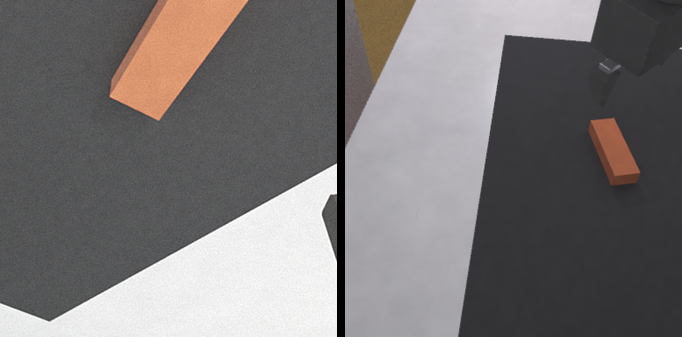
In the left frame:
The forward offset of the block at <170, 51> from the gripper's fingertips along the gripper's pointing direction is 110 mm.
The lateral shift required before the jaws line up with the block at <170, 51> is 8 mm to the right.
